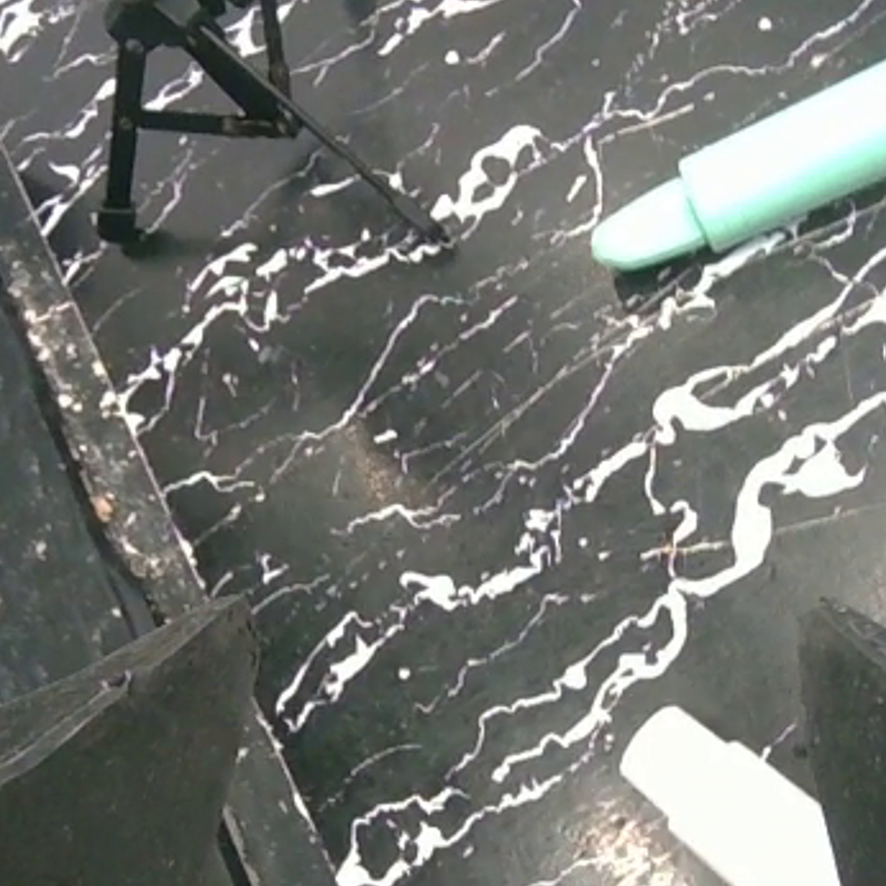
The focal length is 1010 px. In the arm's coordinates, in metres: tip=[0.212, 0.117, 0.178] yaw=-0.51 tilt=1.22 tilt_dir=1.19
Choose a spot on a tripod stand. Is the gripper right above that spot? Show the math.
Tripod stand: pixel (167, 6)
Where the gripper would land: (702, 725)
Error right in the picture ~ -0.156 m
Error up in the picture ~ 0.235 m
Picture right, in the arm's axes = (cos(yaw), sin(yaw)) = (cos(-0.51), sin(-0.51)) = (0.873, -0.488)
Picture up, in the arm's axes = (-sin(yaw), cos(yaw)) = (0.488, 0.873)
Move = error right * picture right + error up * picture up = -0.156 * (0.873, -0.488) + 0.235 * (0.488, 0.873) = (-0.022, 0.281) m
Goal = tip + move = (0.212, 0.117) + (-0.022, 0.281) = (0.190, 0.398) m
Length of the move = sqrt((-0.022)**2 + 0.281**2) = 0.282 m
Lined up (within 0.02 m)? 0.282 >= 0.02, so no
